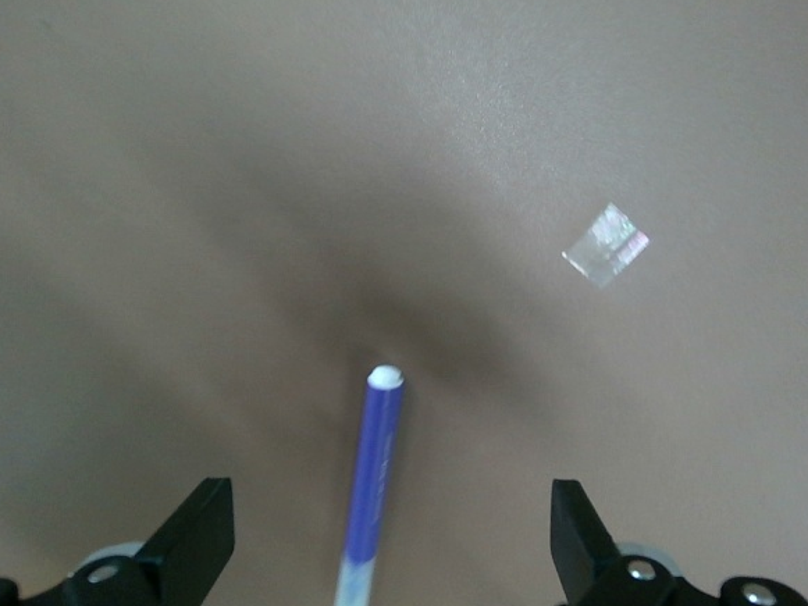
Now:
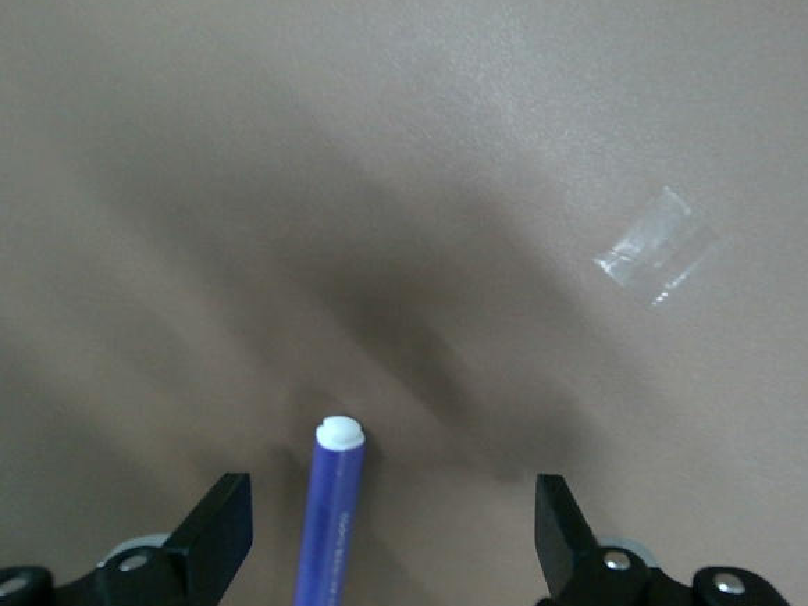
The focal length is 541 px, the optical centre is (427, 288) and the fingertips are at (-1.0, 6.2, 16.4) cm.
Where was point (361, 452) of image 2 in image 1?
[400, 392]
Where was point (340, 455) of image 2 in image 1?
[385, 393]
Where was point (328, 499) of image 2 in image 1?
[376, 434]
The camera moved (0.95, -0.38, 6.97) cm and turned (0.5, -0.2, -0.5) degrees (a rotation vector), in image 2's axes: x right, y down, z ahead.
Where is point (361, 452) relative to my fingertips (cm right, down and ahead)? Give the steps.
Match in image 1: (400, 392)
Lens distortion: small
Corrected for the turn = (400, 392) rotated by (-0.5, 0.2, 0.5) degrees = (401, 397)
Disparity in y = 397 - 452 = -55 px
Pixels from centre = 397 - 288 = 109 px
Depth = (focal length * move down - pixels from centre * move ahead) / disparity = (541 * (-0.38) - 109 * 6.97) / (-55) = (-205.58 - 759.73) / (-55) = -965.31 / (-55) = 17.6 cm
Right of the camera = (x - centre x) * depth / focal length = (361 - 427) * 17.6 / 541 = -2.1 cm
Down from the camera = (y - centre y) * depth / focal length = (452 - 288) * 17.6 / 541 = 5.3 cm
From the fingertips = (right, down, depth) - fingertips = (-2.1, 5.3, 17.6) - (-1.0, 6.2, 16.4) = (-1.1, -0.9, 1.2) cm
Between the fingers? maybe
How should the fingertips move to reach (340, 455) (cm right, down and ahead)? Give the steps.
Match in image 1: (385, 393)
Lens distortion: small
Corrected for the turn = (385, 393) rotated by (-0.5, 0.2, 0.5) degrees = (386, 398)
Disparity in y = 398 - 455 = -57 px
Pixels from centre = 398 - 288 = 110 px
Depth = (focal length * move down - pixels from centre * move ahead) / disparity = (541 * (-0.38) - 110 * 6.97) / (-57) = (-205.58 - 766.7) / (-57) = -972.28 / (-57) = 17.1 cm
Right of the camera = (x - centre x) * depth / focal length = (340 - 427) * 17.1 / 541 = -2.7 cm
Down from the camera = (y - centre y) * depth / focal length = (455 - 288) * 17.1 / 541 = 5.3 cm
From the fingertips = (right, down, depth) - fingertips = (-2.7, 5.3, 17.1) - (-1.0, 6.2, 16.4) = (-1.7, -0.9, 0.7) cm
Between the fingers? maybe
